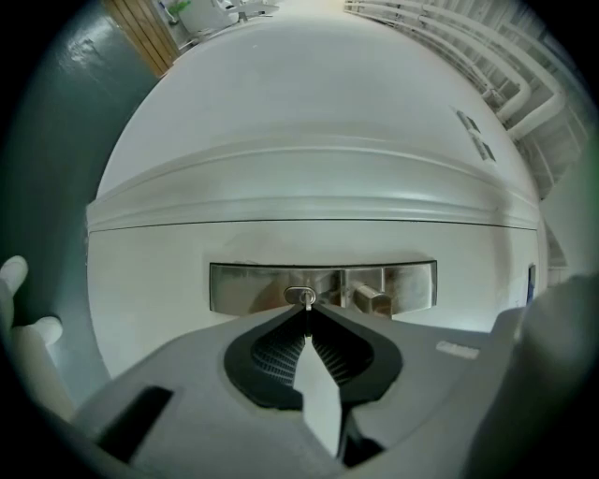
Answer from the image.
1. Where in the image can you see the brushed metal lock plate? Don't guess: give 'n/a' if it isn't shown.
x=243, y=284
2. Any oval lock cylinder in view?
Yes
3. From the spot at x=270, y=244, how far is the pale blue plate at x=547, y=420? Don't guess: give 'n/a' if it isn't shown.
n/a
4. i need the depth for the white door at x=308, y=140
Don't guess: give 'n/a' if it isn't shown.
19.0cm
